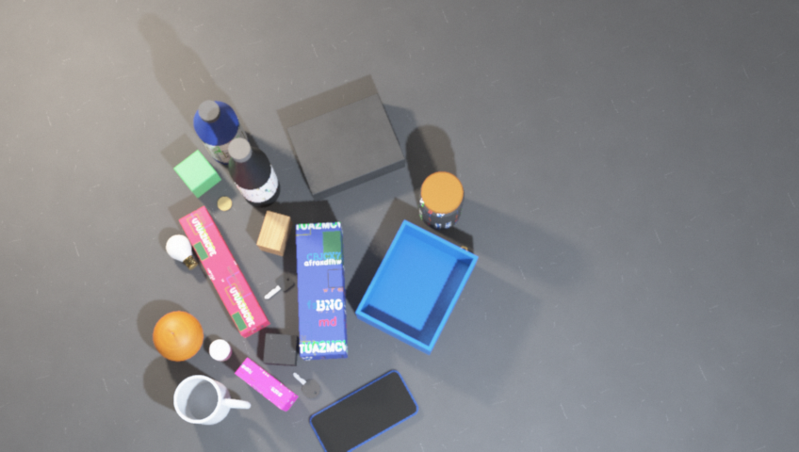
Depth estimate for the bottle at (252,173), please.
1.54 m
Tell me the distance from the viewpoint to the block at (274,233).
1.64 m
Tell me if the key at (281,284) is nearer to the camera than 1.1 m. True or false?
false
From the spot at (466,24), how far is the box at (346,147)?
0.30 m
